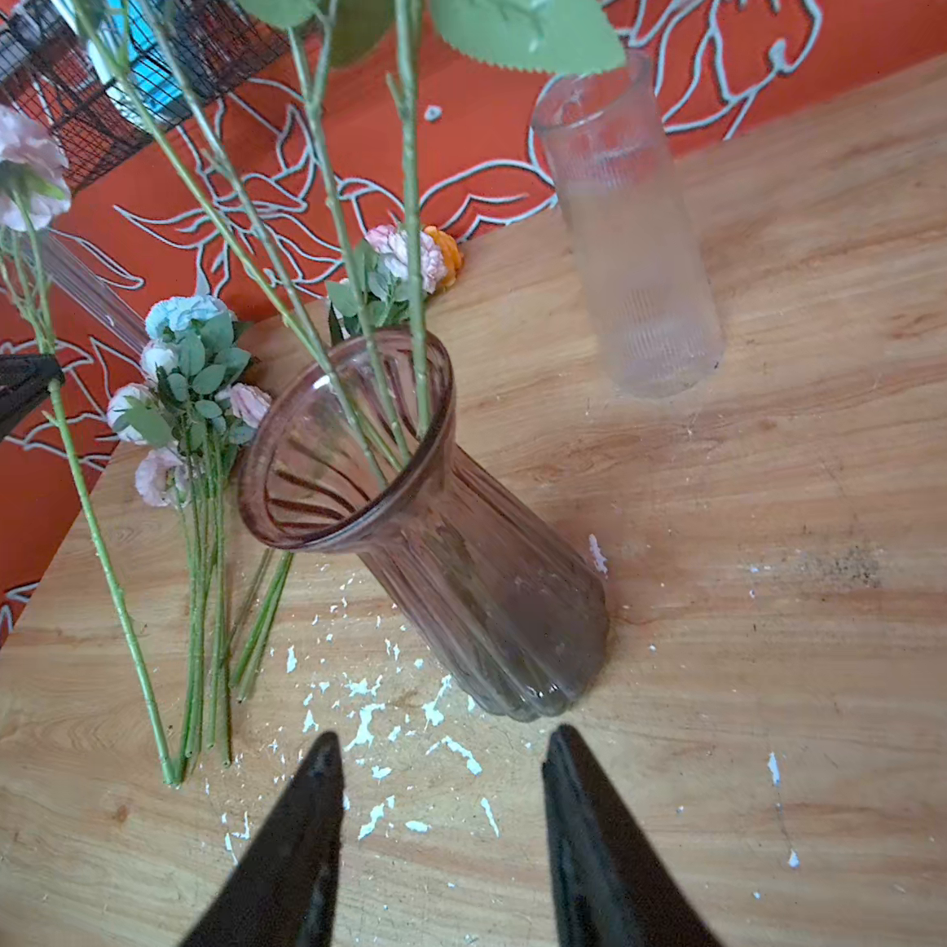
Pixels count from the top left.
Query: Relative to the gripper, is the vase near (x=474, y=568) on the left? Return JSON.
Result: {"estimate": false}
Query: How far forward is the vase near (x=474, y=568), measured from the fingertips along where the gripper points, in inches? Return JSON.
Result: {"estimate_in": 5.1}
